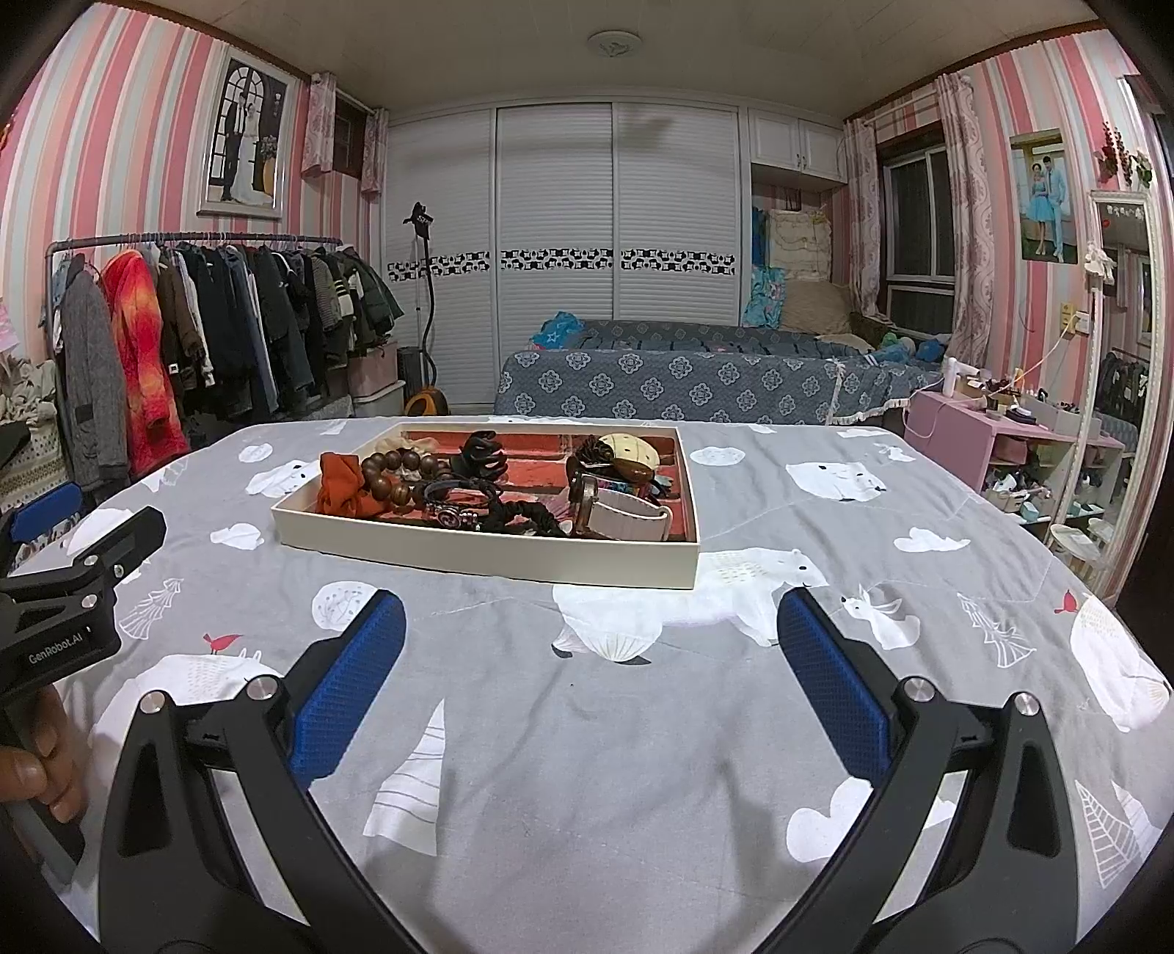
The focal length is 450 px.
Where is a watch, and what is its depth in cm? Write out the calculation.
Position in the image: (609, 514)
Edge pixels: (572, 504), (671, 512)
Size in pixels = √((671 - 572)² + (512 - 504)²) = 99 px
True size ≈ 7.2 cm
Distance from the camera = focal length · true size / size in pixels = 450 · 7.2 / 99 = 32.7 cm
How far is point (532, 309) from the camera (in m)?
3.389
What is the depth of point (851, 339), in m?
2.855
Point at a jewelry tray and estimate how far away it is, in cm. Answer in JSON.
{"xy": [536, 448], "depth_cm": 50.1}
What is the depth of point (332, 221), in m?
2.539
